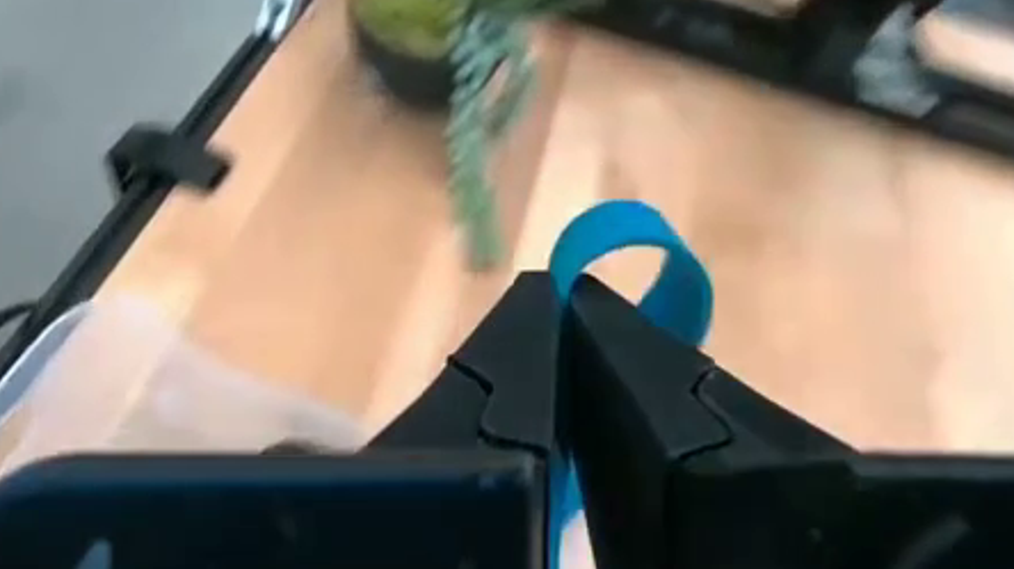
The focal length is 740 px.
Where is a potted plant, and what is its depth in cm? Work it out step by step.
Pixel: (444, 12)
Edge pixels: (356, 39), (528, 94)
Span in pixels = sqrt((528 - 356)^2 + (94 - 39)^2) = 181 px
True span: about 10.4 cm
Depth = focal length * true span / span in pixels = 740 * 10.4 / 181 = 42.5 cm
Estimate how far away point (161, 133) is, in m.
0.40
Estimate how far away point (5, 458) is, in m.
0.28
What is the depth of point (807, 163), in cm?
49.1
